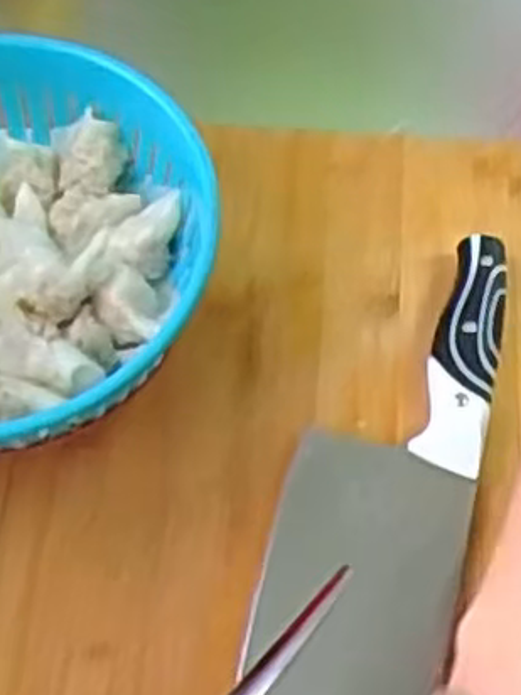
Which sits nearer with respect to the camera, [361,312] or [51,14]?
[361,312]

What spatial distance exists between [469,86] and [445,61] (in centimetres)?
3.1

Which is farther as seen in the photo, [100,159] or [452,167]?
[452,167]

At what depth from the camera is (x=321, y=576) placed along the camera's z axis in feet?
1.689

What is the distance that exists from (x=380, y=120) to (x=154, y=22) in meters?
0.209

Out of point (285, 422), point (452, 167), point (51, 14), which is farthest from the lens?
point (51, 14)

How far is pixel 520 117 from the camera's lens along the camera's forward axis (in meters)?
0.929

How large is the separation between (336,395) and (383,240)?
0.106 m

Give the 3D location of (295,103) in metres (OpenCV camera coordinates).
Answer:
(0.030, -0.208, 0.938)

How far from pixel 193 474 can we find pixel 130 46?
0.470 meters

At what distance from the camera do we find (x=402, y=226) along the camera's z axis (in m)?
0.610

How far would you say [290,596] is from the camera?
0.512m

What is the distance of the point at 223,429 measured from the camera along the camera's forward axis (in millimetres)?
548

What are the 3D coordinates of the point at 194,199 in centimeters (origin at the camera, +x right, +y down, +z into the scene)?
(-3.1, -7.1, 53.3)

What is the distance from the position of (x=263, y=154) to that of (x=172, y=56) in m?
0.318

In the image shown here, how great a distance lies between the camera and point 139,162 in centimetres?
57.7

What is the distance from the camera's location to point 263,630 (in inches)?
19.91

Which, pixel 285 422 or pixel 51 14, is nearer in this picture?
pixel 285 422

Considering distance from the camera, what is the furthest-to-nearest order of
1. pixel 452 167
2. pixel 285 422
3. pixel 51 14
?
pixel 51 14 → pixel 452 167 → pixel 285 422

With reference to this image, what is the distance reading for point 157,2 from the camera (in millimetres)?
871

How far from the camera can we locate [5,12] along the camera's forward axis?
2.679ft

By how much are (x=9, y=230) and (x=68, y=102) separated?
78mm

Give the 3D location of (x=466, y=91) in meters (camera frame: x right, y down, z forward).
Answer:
(0.175, -0.217, 0.923)
